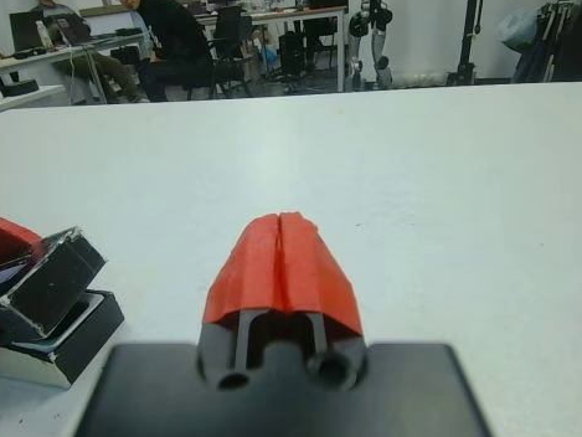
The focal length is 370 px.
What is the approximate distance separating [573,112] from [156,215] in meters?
0.447

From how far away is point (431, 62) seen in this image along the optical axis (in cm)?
255.9

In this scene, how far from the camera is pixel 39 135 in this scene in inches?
22.18

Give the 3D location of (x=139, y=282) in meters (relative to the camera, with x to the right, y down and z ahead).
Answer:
(-0.096, 0.041, 0.229)

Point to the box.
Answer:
(20, 358)

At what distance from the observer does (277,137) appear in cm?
44.7

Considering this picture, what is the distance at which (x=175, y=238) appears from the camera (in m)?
0.271

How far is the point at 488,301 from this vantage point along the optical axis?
0.190 m

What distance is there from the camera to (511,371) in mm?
153

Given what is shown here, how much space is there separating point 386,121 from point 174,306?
0.352 m

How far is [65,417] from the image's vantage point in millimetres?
144

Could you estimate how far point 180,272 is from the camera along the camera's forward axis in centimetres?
23.4

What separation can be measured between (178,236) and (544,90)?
1.655ft

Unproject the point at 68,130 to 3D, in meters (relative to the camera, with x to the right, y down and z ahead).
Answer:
(-0.339, -0.133, 0.568)

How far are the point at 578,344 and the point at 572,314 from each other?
0.019 m
